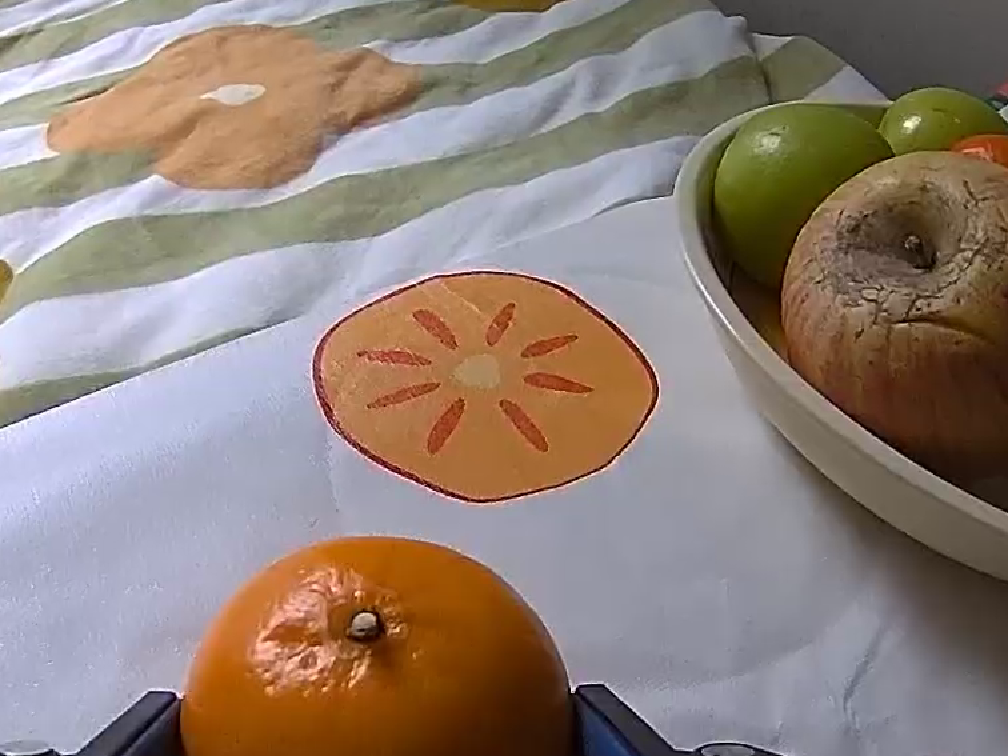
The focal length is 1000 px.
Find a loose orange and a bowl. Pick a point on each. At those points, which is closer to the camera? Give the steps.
Loose orange: pixel (355, 652), depth ≈ 13.0 cm
Bowl: pixel (930, 494), depth ≈ 17.1 cm
Depths: 13.0 < 17.1
Closer to the camera: loose orange
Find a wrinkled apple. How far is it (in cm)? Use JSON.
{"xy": [930, 320], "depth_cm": 16.6}
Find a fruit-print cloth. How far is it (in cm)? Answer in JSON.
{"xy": [74, 572], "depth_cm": 20.7}
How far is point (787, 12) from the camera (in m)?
0.95
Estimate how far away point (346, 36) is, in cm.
81.7
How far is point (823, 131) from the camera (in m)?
0.23
